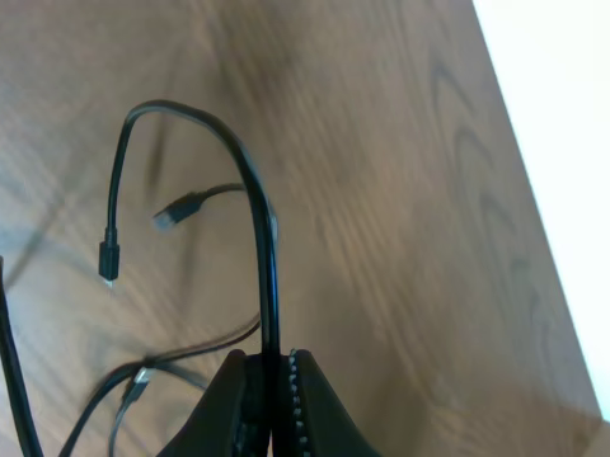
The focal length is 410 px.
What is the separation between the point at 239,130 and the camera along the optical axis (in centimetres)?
36.6

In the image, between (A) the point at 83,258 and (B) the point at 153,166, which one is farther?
(B) the point at 153,166

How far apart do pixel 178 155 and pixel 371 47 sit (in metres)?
0.241

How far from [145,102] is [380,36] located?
264 millimetres

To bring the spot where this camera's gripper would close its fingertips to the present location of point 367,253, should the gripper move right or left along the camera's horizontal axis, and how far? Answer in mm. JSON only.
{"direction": "right", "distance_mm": 79}

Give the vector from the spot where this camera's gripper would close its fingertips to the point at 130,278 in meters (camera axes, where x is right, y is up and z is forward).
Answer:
(-0.135, -0.007, 0.233)

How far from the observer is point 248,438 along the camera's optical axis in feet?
0.235

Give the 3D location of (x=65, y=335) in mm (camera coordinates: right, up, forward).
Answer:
(-186, -83, 304)

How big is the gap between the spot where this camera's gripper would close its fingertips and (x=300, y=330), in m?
0.347

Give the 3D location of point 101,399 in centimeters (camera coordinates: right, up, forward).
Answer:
(-16.8, -14.1, 32.6)

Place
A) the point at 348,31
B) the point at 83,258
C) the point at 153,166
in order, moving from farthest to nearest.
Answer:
the point at 348,31 > the point at 153,166 > the point at 83,258

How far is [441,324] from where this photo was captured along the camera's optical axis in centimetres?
56.9

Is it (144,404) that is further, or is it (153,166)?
(144,404)

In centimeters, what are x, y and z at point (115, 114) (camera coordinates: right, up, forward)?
(-14.6, 8.7, 30.5)

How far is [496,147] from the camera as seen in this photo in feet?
1.915

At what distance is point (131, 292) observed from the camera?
330mm

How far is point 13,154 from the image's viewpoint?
0.270m

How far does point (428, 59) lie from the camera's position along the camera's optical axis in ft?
1.606

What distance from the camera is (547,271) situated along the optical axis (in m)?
0.705

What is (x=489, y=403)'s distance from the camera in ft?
2.176

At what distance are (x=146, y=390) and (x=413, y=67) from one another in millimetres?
435

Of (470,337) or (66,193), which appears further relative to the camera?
(470,337)

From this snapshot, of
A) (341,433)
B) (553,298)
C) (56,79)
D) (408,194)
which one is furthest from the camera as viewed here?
(553,298)

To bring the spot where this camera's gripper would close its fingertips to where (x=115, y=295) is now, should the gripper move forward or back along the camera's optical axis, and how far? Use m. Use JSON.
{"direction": "forward", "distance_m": 0.227}

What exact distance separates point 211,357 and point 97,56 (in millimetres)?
271

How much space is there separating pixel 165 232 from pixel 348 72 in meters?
0.246

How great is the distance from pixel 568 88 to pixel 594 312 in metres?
0.419
